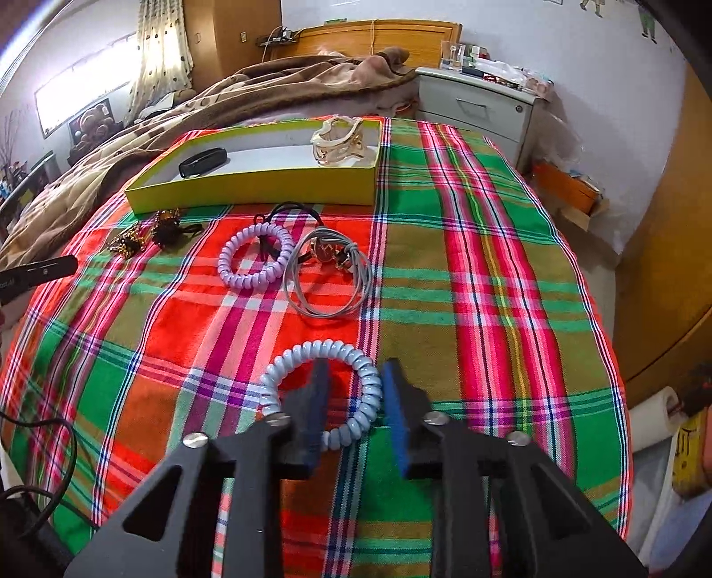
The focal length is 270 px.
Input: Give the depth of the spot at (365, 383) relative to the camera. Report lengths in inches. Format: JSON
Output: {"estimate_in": 4.6}
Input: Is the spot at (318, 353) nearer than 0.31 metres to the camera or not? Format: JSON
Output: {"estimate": true}
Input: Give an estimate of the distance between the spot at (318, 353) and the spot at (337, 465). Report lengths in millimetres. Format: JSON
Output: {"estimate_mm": 52}
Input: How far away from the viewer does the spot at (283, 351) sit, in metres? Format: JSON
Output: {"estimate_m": 0.133}
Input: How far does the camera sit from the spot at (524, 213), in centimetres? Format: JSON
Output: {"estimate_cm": 20.9}
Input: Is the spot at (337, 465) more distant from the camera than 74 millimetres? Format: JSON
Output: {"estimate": true}
